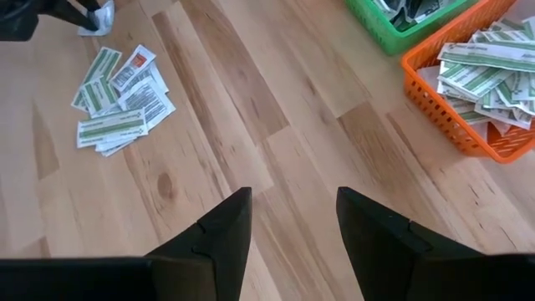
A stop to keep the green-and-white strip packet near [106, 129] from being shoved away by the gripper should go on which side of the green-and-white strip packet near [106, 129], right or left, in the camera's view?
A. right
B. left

B.

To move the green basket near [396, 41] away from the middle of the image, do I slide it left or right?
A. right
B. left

A.

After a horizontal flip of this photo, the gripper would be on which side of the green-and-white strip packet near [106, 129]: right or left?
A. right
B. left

B.

